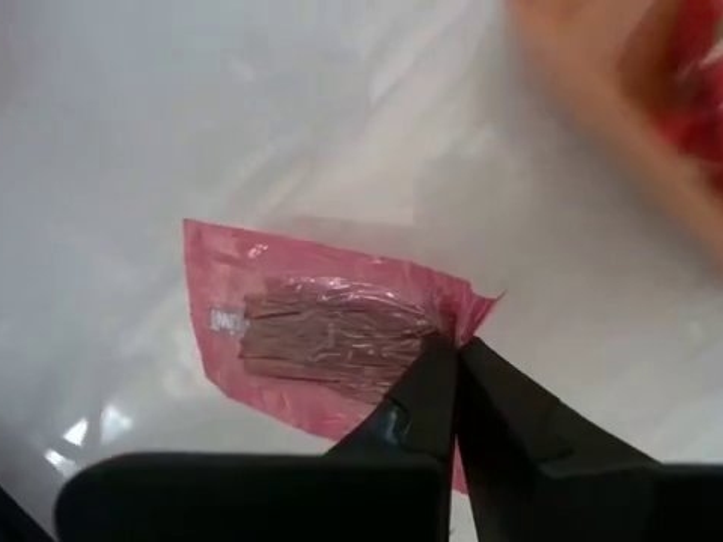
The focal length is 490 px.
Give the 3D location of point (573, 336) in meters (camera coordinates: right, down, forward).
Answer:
(0.071, 0.022, 0.159)

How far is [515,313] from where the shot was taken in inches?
6.34

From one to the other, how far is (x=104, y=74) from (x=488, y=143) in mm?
134

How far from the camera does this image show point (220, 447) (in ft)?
0.622

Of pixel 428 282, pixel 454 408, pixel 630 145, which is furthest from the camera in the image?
pixel 630 145

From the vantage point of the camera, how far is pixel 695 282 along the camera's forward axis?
149 mm

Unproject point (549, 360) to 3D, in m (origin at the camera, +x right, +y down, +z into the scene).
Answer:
(0.064, 0.030, 0.161)

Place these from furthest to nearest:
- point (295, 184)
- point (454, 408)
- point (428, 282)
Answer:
point (295, 184) → point (428, 282) → point (454, 408)

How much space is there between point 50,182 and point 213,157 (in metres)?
0.064

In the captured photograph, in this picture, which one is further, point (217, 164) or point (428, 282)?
point (217, 164)

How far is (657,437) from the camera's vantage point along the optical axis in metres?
0.159

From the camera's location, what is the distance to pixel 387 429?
0.211ft

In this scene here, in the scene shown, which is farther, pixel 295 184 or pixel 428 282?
pixel 295 184

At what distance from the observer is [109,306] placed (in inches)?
7.42

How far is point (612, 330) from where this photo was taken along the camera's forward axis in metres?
0.156

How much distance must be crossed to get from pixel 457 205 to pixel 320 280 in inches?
2.17

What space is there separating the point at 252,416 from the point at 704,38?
18.0 centimetres

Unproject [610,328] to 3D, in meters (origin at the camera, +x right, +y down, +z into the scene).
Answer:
(0.083, 0.019, 0.156)

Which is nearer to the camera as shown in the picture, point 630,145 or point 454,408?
point 454,408

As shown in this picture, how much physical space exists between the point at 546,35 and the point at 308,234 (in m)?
0.098

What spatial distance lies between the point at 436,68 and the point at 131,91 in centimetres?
10.5

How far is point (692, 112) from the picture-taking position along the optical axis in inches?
4.73

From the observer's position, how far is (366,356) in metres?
0.132
